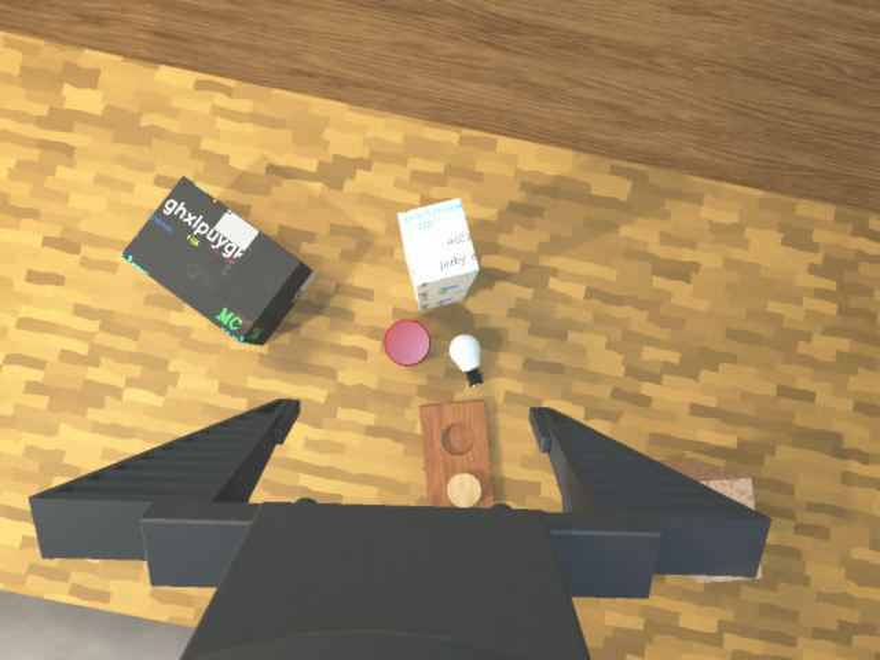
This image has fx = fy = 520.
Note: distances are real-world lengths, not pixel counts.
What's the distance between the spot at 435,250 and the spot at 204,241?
22.5 centimetres

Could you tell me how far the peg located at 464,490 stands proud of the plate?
1.1 centimetres

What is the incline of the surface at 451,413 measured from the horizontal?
0 deg

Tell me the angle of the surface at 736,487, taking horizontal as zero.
1 deg

